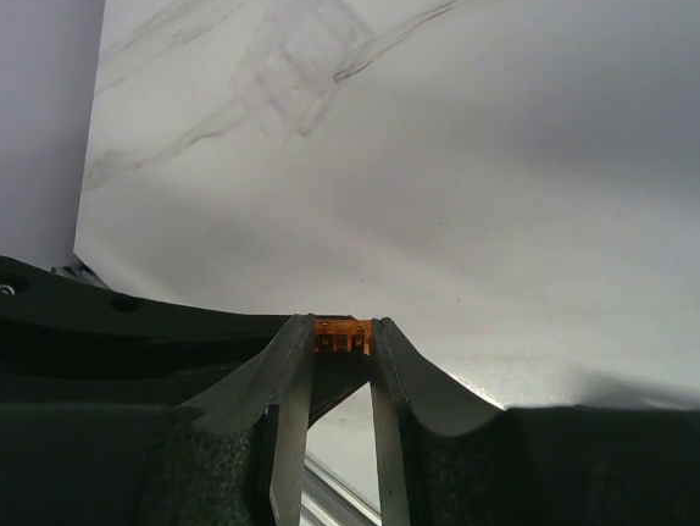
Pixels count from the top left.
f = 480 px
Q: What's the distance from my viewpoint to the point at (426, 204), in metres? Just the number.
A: 0.295
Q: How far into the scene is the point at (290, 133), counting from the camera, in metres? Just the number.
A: 0.366
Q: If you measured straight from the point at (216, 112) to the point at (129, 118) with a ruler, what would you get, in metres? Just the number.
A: 0.158
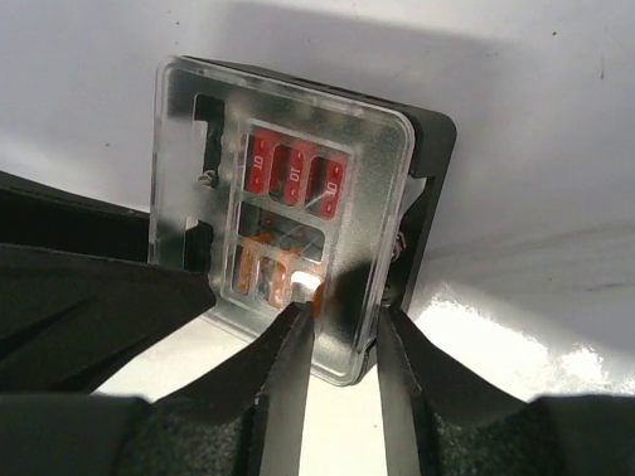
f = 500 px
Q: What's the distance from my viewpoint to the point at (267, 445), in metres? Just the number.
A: 0.072
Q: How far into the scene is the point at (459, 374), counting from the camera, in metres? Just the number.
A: 0.088
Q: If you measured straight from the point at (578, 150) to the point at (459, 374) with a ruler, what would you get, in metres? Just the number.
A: 0.083
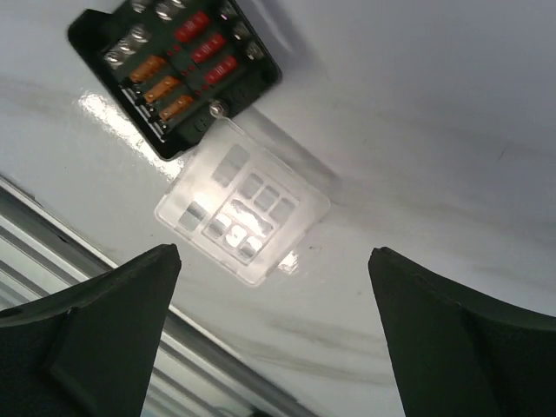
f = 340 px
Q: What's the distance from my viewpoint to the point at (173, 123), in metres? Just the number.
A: 0.197
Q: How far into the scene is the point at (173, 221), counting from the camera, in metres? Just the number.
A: 0.241
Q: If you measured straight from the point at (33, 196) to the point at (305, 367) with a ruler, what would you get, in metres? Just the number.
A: 0.254
